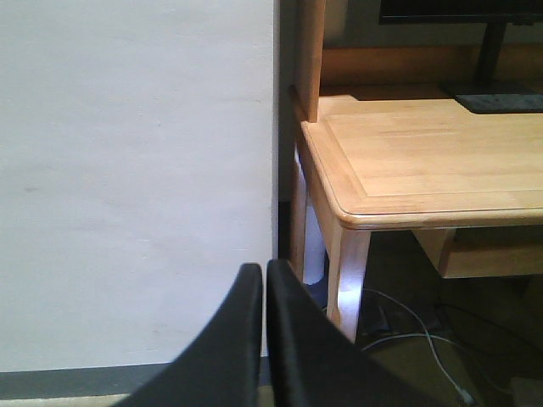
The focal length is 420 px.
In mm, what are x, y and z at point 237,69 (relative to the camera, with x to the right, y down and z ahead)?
(-43, -193, 689)

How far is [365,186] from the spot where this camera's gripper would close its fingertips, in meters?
0.46

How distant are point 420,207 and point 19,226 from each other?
2.398 ft

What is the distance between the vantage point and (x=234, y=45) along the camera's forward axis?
67.0 centimetres

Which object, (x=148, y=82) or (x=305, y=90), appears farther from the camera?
(x=305, y=90)

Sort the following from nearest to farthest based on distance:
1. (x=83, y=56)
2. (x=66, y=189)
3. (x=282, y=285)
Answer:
1. (x=282, y=285)
2. (x=83, y=56)
3. (x=66, y=189)

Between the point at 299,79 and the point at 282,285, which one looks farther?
the point at 299,79

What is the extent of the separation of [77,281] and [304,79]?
0.62 meters

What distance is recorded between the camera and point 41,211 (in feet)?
2.64

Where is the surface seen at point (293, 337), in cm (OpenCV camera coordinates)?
(0.6, 2.8, 8.0)

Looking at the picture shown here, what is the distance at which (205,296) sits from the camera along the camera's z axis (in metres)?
0.93

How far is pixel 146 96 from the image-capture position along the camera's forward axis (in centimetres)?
70.4

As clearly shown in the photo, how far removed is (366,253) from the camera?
1.782 feet

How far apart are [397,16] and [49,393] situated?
1163mm

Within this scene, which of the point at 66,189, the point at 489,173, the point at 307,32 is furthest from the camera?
the point at 66,189

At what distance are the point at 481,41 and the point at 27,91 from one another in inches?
36.14

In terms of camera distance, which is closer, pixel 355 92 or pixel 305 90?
pixel 305 90

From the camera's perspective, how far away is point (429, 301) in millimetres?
1369

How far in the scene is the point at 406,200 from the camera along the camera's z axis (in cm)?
52.7

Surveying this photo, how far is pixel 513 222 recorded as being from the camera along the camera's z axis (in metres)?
0.51

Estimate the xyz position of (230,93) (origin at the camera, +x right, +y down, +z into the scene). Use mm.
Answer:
(-56, -157, 709)

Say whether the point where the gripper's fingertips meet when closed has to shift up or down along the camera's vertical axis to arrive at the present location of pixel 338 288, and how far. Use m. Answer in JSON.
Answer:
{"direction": "down", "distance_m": 0.111}

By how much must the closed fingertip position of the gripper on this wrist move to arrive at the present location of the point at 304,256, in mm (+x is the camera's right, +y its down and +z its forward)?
(113, 165, 1053)

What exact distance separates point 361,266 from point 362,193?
0.10 metres

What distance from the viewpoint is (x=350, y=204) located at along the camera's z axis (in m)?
0.52

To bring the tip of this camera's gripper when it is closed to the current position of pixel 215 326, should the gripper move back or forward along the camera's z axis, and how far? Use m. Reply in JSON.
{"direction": "back", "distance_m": 0.037}

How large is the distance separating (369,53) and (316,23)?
11.31 inches
